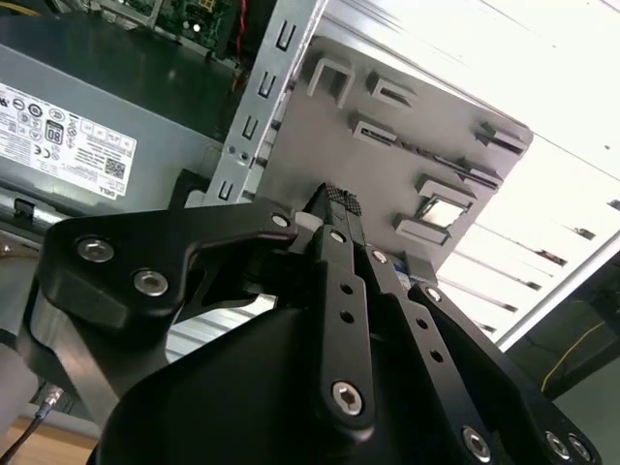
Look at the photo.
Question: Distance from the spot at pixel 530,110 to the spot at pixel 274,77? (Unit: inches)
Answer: That's roughly 10.9 inches.

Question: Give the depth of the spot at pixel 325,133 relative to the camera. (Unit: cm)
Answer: The camera is 35.1 centimetres from the spot at pixel 325,133.

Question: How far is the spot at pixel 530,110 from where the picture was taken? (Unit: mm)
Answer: Its depth is about 340 millimetres.

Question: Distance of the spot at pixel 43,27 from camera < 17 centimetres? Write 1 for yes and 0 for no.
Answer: 0

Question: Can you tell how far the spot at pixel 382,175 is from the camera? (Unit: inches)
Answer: I'd say 14.6 inches.

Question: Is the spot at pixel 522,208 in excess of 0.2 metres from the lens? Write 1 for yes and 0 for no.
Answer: 1

